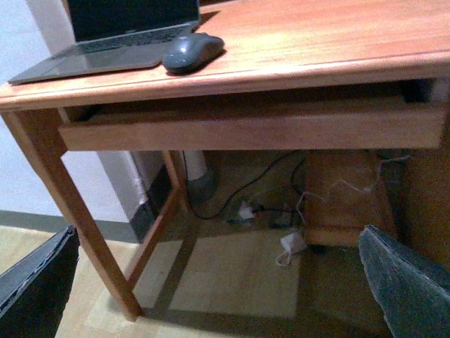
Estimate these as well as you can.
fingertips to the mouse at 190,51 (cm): 33.8
